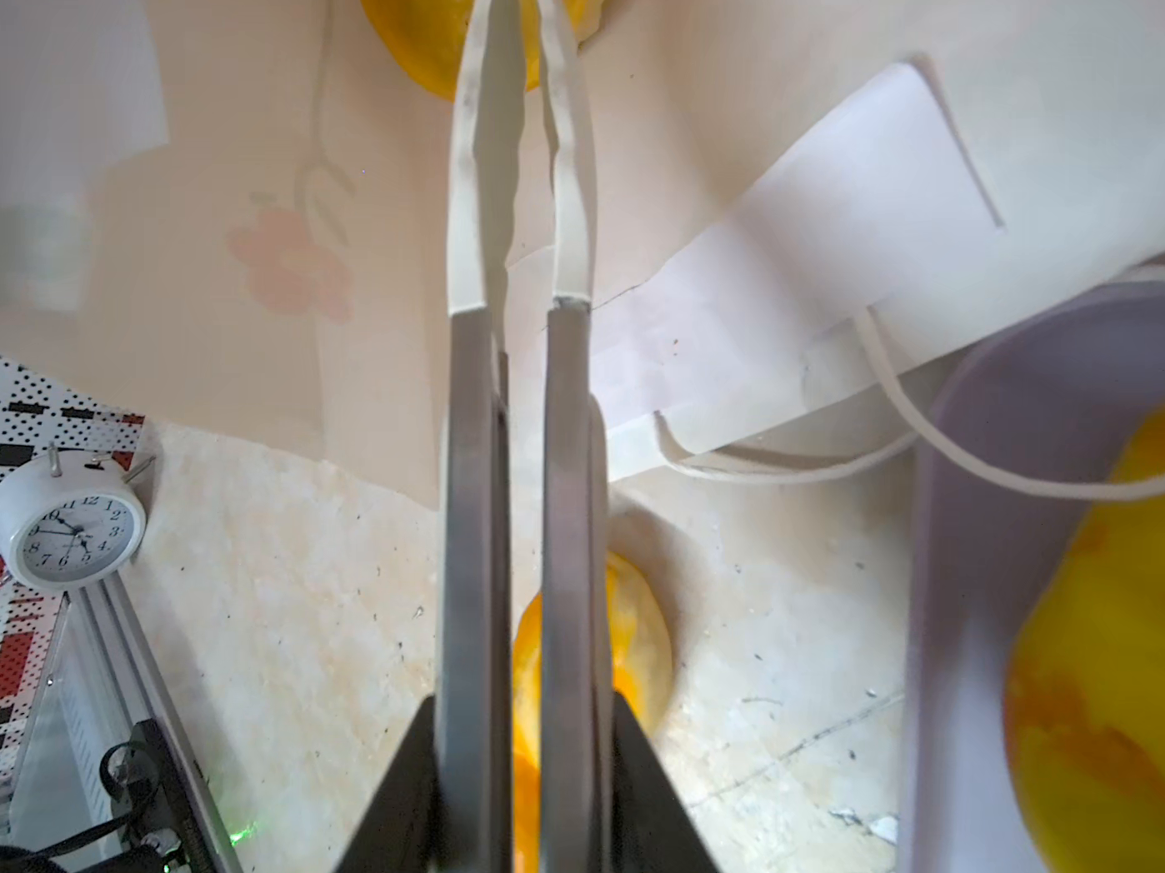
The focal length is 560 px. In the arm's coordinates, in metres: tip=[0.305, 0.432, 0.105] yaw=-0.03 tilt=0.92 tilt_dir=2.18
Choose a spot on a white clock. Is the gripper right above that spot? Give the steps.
White clock: pixel (65, 532)
Where the gripper would land: (700, 655)
Error right in the picture: about -0.423 m
Error up in the picture: about 0.043 m
Picture right, in the arm's axes = (cos(yaw), sin(yaw)) = (cos(-0.03), sin(-0.03)) = (1.000, -0.030)
Picture up, in the arm's axes = (-sin(yaw), cos(yaw)) = (0.030, 1.000)
Move = error right * picture right + error up * picture up = -0.423 * (1.000, -0.030) + 0.043 * (0.030, 1.000) = (-0.422, 0.056) m
Goal = tip + move = (0.305, 0.432) + (-0.422, 0.056) = (-0.117, 0.488) m
Length of the move = sqrt((-0.422)^2 + 0.056^2) = 0.426 m
Lined up (within 0.02 m)? 0.426 >= 0.02, so no
